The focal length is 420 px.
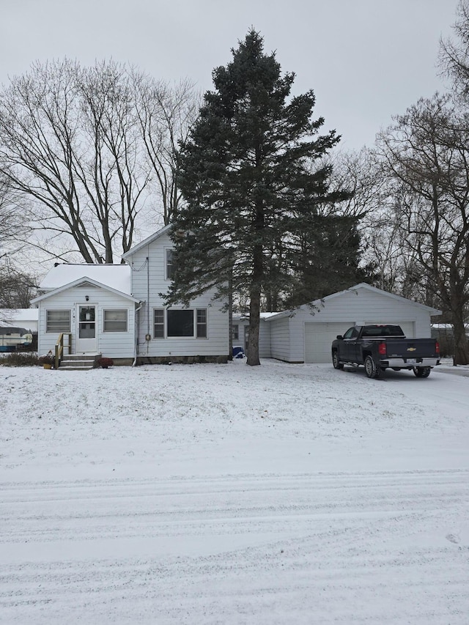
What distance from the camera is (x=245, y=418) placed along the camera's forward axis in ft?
27.1

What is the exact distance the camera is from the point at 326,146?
1512 cm

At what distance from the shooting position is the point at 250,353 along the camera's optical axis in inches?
658

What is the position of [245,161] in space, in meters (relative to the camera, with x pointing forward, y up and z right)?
(15.41, 5.54, 0.39)

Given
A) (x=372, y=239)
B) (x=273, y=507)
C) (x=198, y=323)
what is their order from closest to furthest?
(x=273, y=507)
(x=198, y=323)
(x=372, y=239)

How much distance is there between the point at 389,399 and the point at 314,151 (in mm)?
9353

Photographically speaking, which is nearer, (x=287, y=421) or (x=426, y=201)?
(x=287, y=421)

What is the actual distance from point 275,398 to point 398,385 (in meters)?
4.87

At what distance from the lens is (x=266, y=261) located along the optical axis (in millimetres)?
15195

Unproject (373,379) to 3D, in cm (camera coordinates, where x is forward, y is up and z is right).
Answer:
(1420, -225, 469)

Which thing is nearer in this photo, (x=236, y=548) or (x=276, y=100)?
(x=236, y=548)

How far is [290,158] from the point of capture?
1510 cm

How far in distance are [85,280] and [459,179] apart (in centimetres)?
1520

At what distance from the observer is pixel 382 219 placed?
27.9 meters

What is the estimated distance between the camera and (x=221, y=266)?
15.8m

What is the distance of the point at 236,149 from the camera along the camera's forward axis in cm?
1477

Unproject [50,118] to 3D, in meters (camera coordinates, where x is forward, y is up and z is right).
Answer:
(27.56, 12.74, -12.04)

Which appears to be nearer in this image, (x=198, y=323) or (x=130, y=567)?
(x=130, y=567)

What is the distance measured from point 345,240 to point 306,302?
11.8m

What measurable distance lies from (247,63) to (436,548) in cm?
1689

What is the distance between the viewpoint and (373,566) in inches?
130

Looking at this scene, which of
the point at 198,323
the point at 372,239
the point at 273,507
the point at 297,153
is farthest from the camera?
the point at 372,239

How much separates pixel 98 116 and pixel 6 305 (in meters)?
13.9
